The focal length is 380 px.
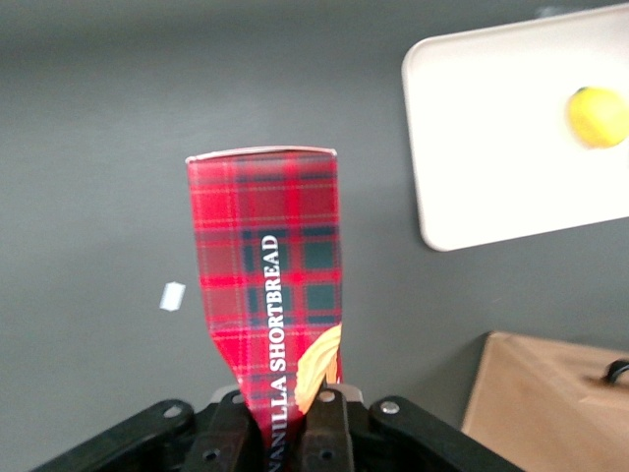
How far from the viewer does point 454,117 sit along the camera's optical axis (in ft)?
1.57

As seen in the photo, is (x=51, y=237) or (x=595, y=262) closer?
(x=51, y=237)

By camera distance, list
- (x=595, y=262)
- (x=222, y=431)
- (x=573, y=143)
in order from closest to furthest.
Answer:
(x=222, y=431) → (x=573, y=143) → (x=595, y=262)

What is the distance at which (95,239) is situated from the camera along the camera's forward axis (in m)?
0.48

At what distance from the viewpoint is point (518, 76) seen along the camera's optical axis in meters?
0.48

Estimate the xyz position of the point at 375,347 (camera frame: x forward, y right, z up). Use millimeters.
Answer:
(538, 83, -150)

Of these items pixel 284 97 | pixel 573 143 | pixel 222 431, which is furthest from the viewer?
pixel 573 143

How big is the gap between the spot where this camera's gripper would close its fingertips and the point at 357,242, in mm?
352

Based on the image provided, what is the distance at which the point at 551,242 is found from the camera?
20.60 inches

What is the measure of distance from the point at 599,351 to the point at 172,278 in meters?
0.60

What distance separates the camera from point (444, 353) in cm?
54.7

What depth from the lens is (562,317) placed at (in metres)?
0.55

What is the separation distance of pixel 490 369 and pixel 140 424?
0.53 meters

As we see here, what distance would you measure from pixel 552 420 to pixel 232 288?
449 millimetres

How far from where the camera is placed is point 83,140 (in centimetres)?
45.5

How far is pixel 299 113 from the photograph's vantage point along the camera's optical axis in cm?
46.8

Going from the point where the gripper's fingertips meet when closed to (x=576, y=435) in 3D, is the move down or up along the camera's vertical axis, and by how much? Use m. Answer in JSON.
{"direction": "down", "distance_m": 0.138}

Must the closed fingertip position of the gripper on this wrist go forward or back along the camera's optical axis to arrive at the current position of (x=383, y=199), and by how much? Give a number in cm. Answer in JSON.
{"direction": "forward", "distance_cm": 33.3}

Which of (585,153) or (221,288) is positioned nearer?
(221,288)

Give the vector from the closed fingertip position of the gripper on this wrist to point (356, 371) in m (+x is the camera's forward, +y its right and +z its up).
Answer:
(0.380, 0.068, -0.133)

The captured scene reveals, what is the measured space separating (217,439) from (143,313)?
1.524 feet

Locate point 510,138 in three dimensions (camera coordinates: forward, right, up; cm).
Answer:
(49.0, 25.0, 13.3)

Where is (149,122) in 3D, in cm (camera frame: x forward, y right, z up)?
(45.7, -20.2, 14.3)

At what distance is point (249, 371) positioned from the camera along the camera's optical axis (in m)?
0.11

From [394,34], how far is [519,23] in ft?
0.51

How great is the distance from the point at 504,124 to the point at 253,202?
48.5cm

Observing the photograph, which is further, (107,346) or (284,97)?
(107,346)
